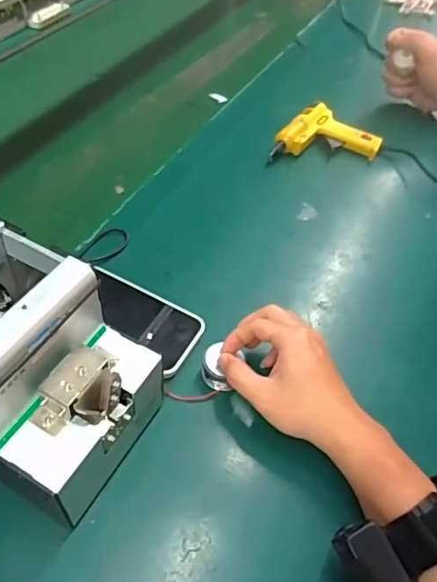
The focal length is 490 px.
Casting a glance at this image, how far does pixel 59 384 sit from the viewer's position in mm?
326

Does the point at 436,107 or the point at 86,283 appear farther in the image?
the point at 436,107

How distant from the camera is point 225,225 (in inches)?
23.73

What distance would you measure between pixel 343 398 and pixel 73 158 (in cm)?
48.7

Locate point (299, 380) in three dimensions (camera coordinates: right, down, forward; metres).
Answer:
(0.063, 0.071, 0.386)

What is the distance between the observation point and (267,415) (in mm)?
391

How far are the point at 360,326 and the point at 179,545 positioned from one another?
28.7 centimetres

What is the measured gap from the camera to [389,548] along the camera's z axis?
33.1 cm

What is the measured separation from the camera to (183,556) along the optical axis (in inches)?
14.35

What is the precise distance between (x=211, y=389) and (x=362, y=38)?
83.4 cm

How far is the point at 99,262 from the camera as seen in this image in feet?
1.74

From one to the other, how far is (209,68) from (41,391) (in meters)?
0.72

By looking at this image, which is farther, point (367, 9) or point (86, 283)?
point (367, 9)

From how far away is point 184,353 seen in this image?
46.5 centimetres

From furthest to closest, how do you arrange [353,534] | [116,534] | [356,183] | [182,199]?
[356,183], [182,199], [116,534], [353,534]

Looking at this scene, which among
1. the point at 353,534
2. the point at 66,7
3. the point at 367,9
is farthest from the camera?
the point at 367,9

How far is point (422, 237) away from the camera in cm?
61.2

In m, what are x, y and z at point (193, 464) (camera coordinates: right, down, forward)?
(-0.021, 0.145, 0.404)

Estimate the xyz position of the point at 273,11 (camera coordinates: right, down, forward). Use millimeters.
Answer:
(118, -601, 1075)

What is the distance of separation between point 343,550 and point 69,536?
19.8 cm

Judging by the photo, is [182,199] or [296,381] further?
[182,199]

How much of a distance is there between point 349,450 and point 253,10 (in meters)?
1.00

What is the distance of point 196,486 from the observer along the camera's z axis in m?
0.40
